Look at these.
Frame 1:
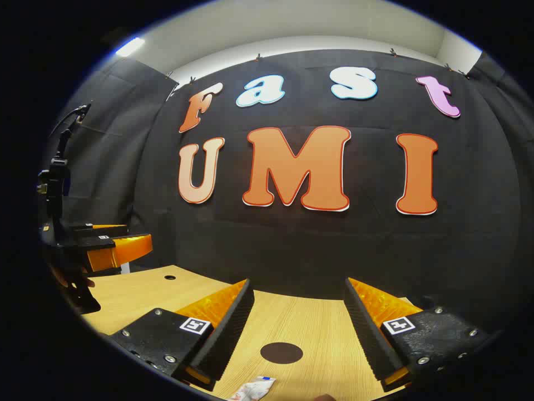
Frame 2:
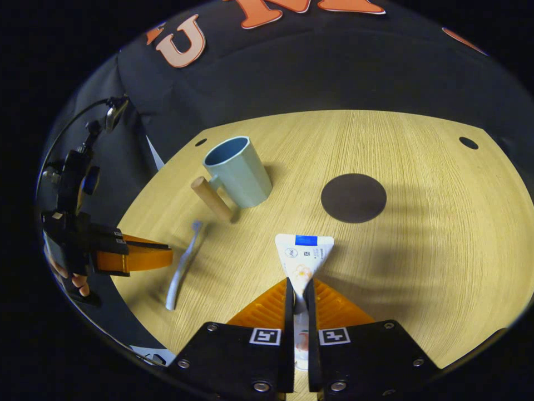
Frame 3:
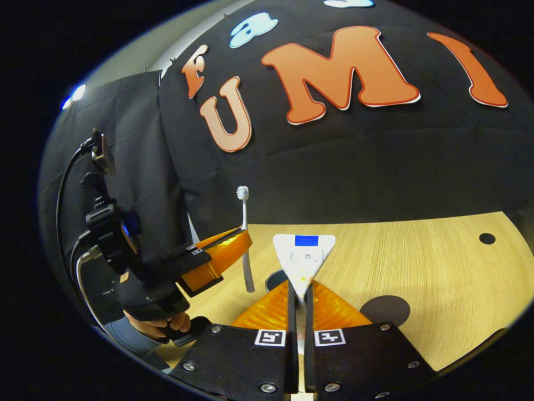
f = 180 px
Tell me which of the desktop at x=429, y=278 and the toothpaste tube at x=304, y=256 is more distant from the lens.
the desktop
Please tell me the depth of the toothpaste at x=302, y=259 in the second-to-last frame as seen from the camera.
approximately 13.5 cm
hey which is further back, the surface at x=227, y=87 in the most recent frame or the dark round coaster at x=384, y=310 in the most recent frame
the surface at x=227, y=87 in the most recent frame
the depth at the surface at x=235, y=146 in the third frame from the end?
approximately 70.2 cm
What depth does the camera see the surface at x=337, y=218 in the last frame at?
approximately 58.5 cm
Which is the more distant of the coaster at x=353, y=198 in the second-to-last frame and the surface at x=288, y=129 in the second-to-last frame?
the surface at x=288, y=129 in the second-to-last frame
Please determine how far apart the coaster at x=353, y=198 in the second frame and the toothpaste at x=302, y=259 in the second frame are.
approximately 15.0 cm
